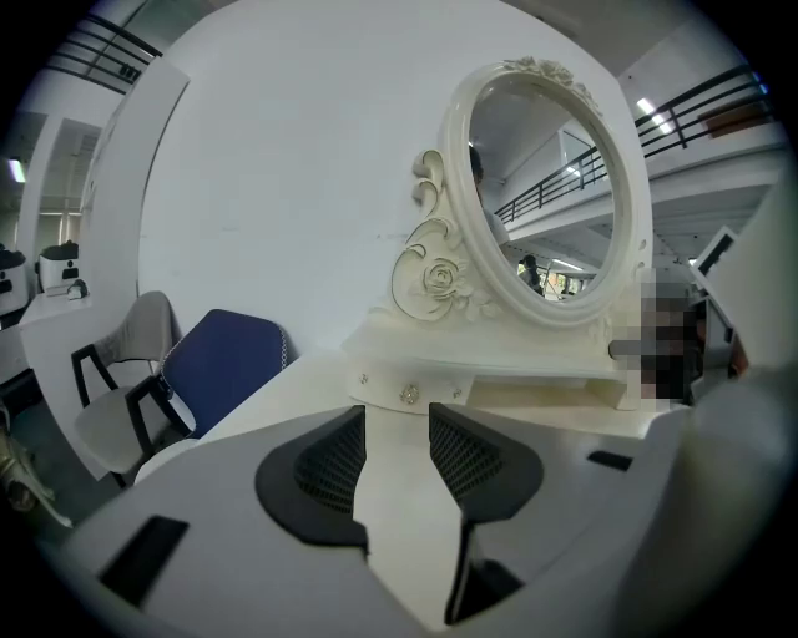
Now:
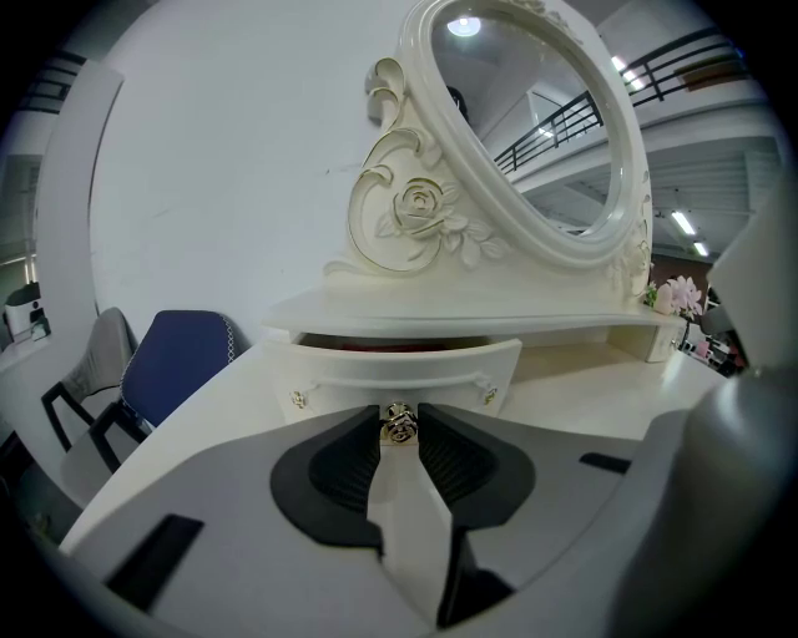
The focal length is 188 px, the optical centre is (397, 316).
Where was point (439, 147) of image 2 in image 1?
[461, 234]
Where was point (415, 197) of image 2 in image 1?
[439, 273]
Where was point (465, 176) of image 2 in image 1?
[476, 258]
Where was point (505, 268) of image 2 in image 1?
[497, 324]
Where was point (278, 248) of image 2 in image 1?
[334, 286]
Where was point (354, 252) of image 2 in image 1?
[392, 303]
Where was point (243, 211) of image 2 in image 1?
[309, 251]
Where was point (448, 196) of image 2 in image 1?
[461, 271]
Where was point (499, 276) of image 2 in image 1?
[492, 329]
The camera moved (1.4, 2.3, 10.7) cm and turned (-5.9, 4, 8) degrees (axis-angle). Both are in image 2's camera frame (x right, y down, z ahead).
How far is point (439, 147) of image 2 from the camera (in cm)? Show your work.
Same point in image 1: (461, 234)
Lens distortion: too large to triangulate
Depth ≈ 17.8 cm
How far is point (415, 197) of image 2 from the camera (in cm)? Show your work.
Same point in image 1: (439, 273)
Lens distortion: too large to triangulate
Depth ≈ 18.7 cm
